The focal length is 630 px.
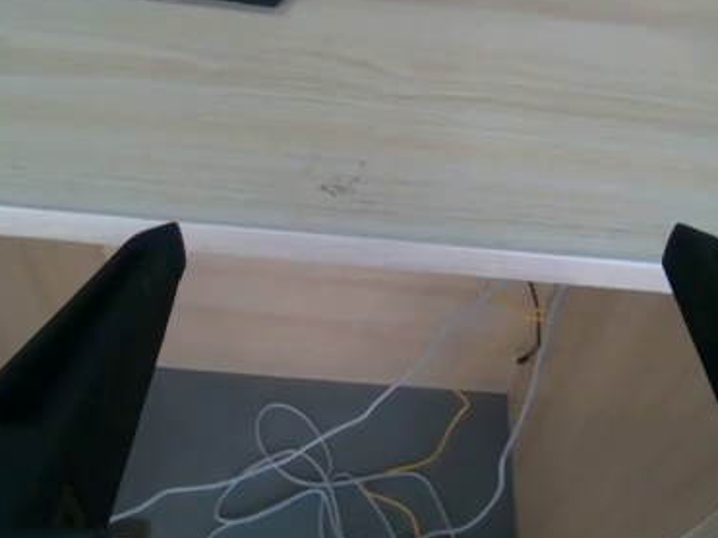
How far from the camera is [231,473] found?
1171mm

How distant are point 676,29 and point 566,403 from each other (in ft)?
2.04

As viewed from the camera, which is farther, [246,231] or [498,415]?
[498,415]

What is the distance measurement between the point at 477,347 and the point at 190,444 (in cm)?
56.1

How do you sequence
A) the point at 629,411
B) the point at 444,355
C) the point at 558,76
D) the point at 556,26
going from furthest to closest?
the point at 444,355 > the point at 629,411 > the point at 556,26 > the point at 558,76

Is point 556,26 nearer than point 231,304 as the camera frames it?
Yes

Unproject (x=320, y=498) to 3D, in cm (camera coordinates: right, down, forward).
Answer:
(-6.2, 41.2, 114.4)

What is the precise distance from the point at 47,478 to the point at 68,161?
26.3 centimetres

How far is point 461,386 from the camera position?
48.72 inches

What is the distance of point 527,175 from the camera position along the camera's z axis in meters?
0.31

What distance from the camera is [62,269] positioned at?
0.90 meters

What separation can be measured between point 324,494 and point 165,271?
3.610ft

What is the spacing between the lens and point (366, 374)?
4.058 feet

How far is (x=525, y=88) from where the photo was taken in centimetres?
36.3

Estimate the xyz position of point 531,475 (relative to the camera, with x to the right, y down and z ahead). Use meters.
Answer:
(0.298, 0.350, 1.063)

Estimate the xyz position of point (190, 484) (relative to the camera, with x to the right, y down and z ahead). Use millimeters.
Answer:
(-295, 389, 1160)

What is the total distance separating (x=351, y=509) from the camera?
113.2 centimetres

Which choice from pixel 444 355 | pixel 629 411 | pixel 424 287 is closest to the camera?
pixel 629 411

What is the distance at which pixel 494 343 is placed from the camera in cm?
111.8

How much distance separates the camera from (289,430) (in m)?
1.21

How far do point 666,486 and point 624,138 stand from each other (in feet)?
1.44

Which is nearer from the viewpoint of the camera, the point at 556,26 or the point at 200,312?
the point at 556,26

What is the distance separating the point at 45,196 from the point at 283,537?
3.135 feet
